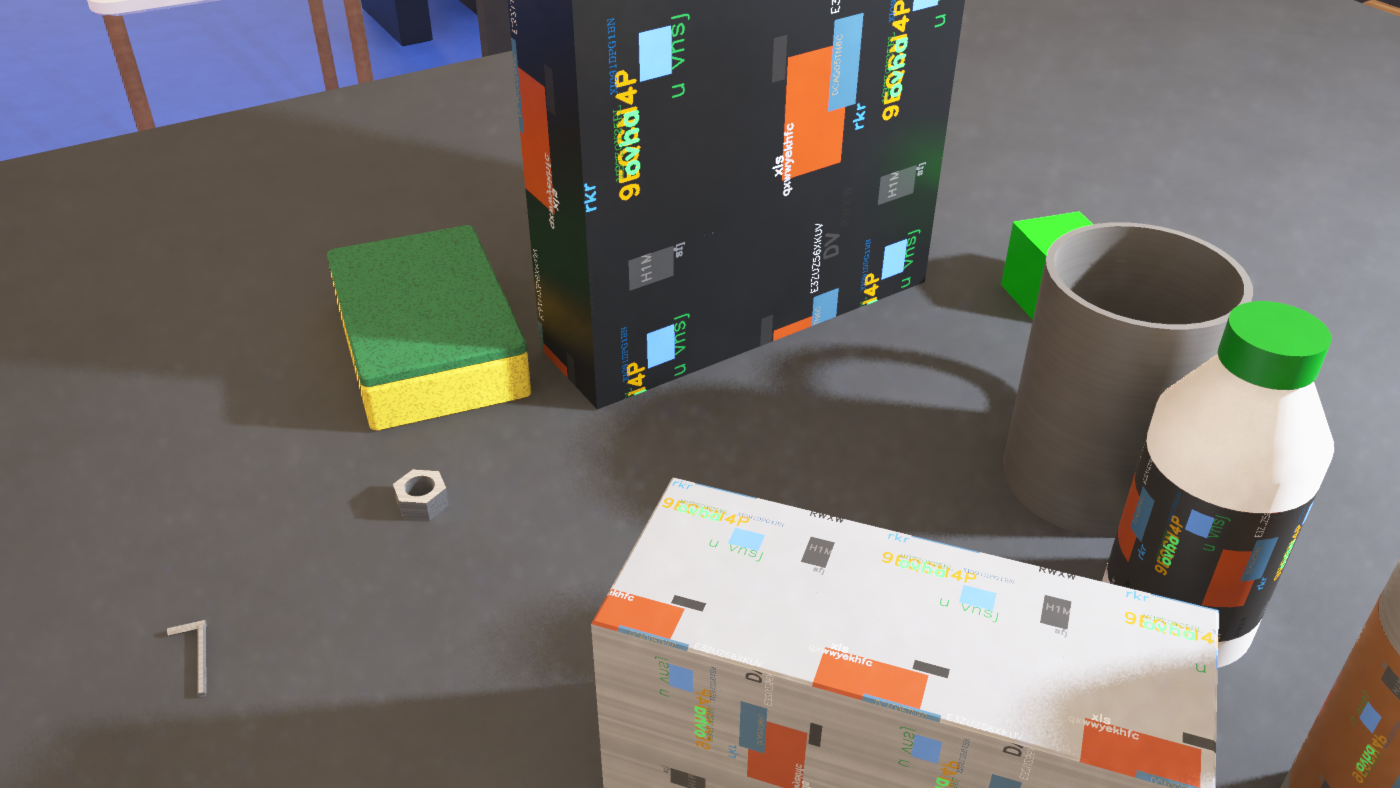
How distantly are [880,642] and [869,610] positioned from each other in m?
0.011

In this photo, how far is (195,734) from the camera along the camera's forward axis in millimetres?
409

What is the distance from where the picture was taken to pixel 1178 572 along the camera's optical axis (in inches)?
16.12

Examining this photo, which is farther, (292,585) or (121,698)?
(292,585)

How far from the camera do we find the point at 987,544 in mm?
482

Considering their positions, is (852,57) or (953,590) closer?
(953,590)

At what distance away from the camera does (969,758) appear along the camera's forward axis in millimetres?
303

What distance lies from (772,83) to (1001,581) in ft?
0.832

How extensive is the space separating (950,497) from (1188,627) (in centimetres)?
18.4

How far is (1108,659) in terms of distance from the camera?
1.029ft

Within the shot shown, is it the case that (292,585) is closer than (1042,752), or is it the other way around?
(1042,752)

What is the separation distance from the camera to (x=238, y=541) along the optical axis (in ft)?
1.578

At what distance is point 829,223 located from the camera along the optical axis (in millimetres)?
568

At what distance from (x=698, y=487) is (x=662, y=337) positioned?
189mm

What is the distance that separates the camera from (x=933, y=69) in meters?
0.552

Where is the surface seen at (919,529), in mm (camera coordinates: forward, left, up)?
(488, -89, -55)

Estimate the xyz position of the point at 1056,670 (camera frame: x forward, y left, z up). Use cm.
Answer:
(31.1, -9.2, -7.2)
